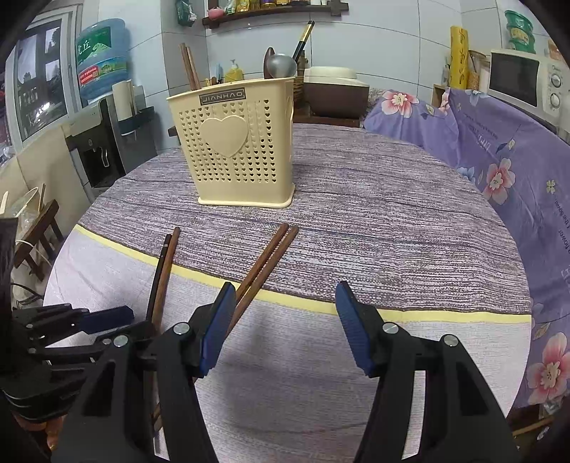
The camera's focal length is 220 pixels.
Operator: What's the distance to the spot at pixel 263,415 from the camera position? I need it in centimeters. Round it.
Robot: 10
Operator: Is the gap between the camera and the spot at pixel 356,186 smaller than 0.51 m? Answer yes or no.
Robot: Yes
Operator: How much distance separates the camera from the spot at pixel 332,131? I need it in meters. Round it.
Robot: 0.51
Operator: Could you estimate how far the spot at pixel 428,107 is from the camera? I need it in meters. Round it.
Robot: 0.57
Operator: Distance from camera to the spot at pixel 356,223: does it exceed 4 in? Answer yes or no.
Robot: Yes
